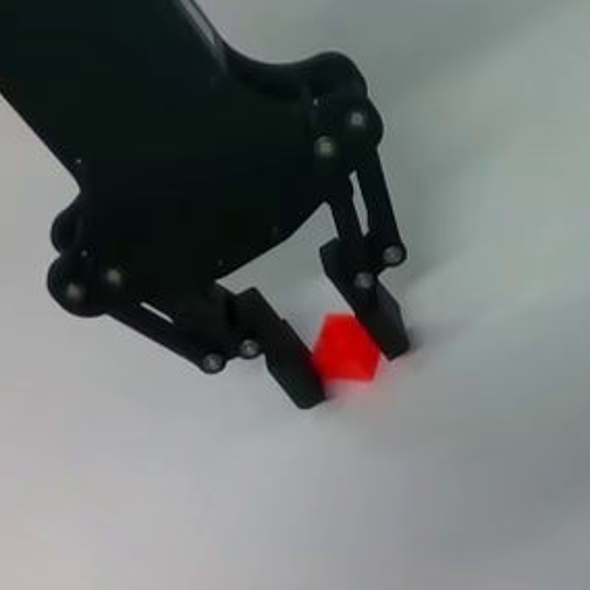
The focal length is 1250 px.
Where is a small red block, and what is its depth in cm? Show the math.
Pixel: (345, 354)
Endpoints: (314, 347), (377, 347)
Size in the image = 377 - 314 = 63 px
Actual size ≈ 1.7 cm
Depth = focal length × actual size / size in the image = 1250 × 1.7 / 63 = 33.7 cm
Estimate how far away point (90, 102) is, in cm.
25.3
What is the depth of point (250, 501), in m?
0.33
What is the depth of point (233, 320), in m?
0.31
